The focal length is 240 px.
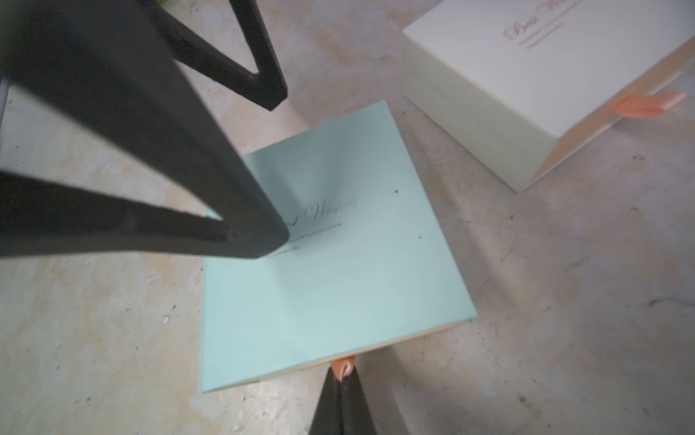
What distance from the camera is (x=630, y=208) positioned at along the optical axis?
0.330ft

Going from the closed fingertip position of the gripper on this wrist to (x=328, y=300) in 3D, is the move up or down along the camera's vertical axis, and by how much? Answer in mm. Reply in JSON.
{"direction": "up", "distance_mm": 29}

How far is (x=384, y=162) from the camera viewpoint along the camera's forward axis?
9.6cm

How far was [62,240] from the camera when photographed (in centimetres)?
4.5

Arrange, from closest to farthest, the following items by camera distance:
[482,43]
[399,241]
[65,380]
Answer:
[399,241] → [482,43] → [65,380]

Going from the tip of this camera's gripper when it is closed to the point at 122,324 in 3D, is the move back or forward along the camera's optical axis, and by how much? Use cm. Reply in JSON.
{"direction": "forward", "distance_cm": 4.8}

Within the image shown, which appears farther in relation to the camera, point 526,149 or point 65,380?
point 65,380

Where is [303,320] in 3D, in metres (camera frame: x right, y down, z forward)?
(-0.013, 0.028, 0.081)

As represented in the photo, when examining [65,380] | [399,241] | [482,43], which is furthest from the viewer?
[65,380]

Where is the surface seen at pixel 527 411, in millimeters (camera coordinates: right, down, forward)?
(65, 59, 86)

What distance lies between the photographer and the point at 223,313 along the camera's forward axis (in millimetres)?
90

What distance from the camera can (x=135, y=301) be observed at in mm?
147

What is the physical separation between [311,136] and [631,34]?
0.416ft

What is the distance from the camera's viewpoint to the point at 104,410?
12.7cm

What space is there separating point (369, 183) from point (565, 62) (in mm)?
87

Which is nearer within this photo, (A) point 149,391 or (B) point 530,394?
(B) point 530,394

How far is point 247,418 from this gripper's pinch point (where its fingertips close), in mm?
52

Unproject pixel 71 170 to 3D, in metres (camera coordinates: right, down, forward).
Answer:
(-0.243, -0.051, 0.218)

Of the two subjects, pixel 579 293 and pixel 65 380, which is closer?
pixel 579 293

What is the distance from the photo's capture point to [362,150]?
0.100 meters

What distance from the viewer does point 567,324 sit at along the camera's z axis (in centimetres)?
9.2

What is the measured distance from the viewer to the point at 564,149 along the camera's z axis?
9.9 cm

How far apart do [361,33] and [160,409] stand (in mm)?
254

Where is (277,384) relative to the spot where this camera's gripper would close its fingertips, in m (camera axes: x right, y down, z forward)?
(-0.030, 0.013, 0.015)

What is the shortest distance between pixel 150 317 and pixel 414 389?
146 mm

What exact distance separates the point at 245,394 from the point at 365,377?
5.7 centimetres

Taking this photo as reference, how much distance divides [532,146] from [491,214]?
0.030 m
